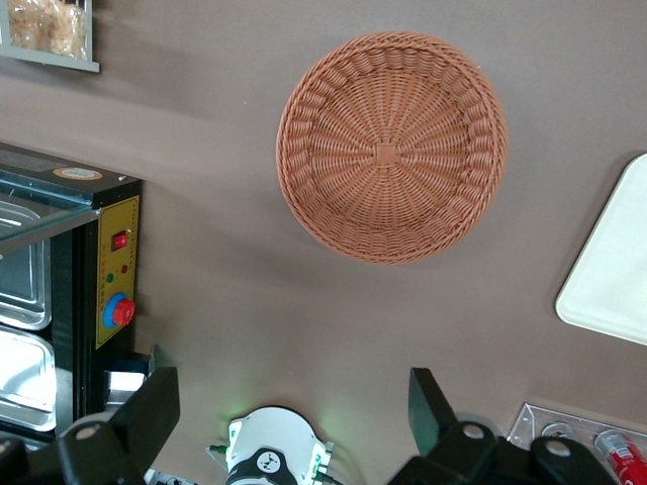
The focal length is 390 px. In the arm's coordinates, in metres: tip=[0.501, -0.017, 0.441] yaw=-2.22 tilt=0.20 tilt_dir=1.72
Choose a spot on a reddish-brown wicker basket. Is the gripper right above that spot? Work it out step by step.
Reddish-brown wicker basket: pixel (391, 140)
Spot straight below the gripper: (356, 195)
Offset right in the picture ≈ 0.047 m
Offset up in the picture ≈ 0.076 m
Picture right, in the arm's axes = (cos(yaw), sin(yaw)) = (cos(-2.22), sin(-2.22)) = (-0.605, -0.797)
Picture up, in the arm's axes = (-sin(yaw), cos(yaw)) = (0.797, -0.605)
Move = offset right × picture right + offset up × picture up = 0.047 × (-0.605, -0.797) + 0.076 × (0.797, -0.605) = (0.032, -0.083) m
New position = tip + move = (0.501, -0.017) + (0.032, -0.083) = (0.533, -0.100) m
Length of the move = √(0.032² + (-0.083)²) = 0.089 m
Lined up (within 0.02 m)? 0.089 ≥ 0.02, so no
